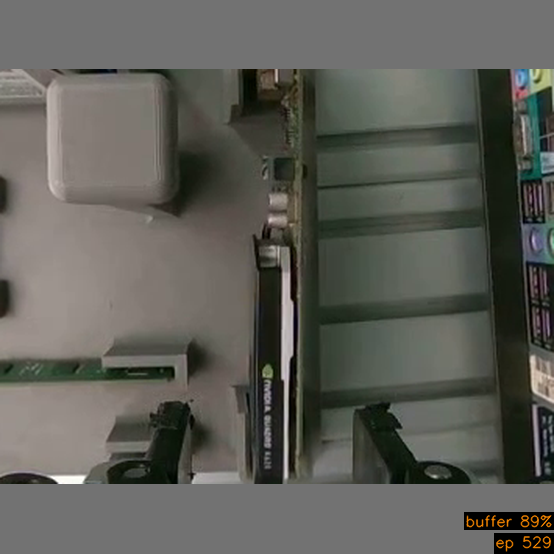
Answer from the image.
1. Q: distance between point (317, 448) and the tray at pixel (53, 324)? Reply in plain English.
The Euclidean distance from point (317, 448) to the tray at pixel (53, 324) measures 13.4 centimeters.
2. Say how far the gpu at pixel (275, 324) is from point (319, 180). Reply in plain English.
Between the gpu at pixel (275, 324) and point (319, 180), the distance is 10.1 centimeters.
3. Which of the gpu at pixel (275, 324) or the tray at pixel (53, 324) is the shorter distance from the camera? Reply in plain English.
Between the gpu at pixel (275, 324) and the tray at pixel (53, 324), the one that comes first in depth is the gpu.
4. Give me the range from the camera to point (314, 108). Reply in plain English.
Along the camera's viewing axis, point (314, 108) is 27.7 centimeters out.
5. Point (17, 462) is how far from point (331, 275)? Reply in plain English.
The straight-line distance between point (331, 275) and point (17, 462) is 16.7 centimeters.
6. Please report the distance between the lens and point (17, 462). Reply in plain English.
The picture puts point (17, 462) at a depth of 27.7 centimeters.
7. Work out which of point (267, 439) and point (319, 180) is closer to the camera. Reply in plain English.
Between point (319, 180) and point (267, 439), the nearer to the camera turns out to be point (267, 439).
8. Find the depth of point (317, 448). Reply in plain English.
The distance between the lens and point (317, 448) is 29.3 centimeters.
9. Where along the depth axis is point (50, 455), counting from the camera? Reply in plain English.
Point (50, 455) is at a depth of 27.8 centimeters.
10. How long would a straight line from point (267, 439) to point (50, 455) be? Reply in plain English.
The segment joining point (267, 439) and point (50, 455) has a length of 12.4 centimeters.
